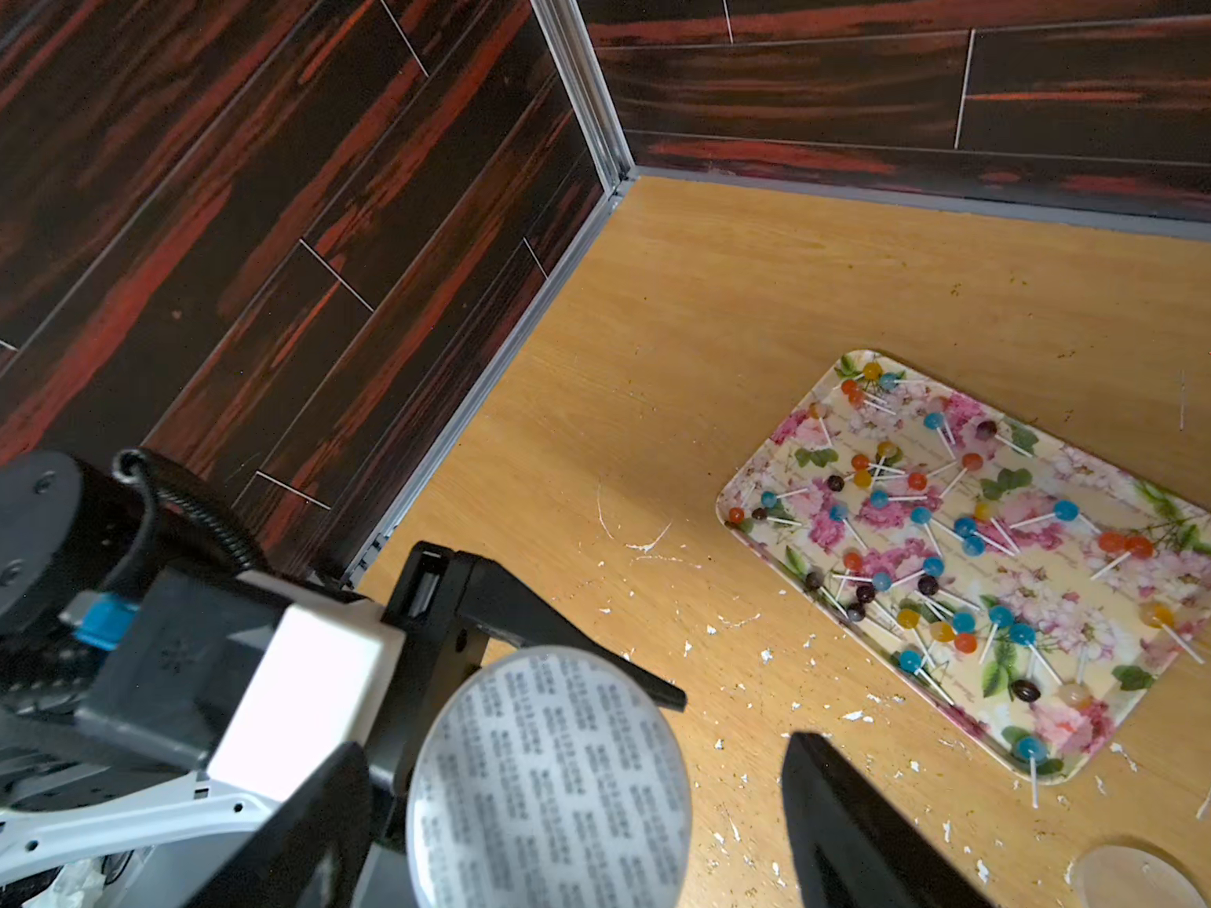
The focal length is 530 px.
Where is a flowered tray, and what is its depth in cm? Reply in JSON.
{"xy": [1103, 655], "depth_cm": 35.8}
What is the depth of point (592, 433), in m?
0.626
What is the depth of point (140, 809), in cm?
34.8
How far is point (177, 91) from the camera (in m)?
0.458
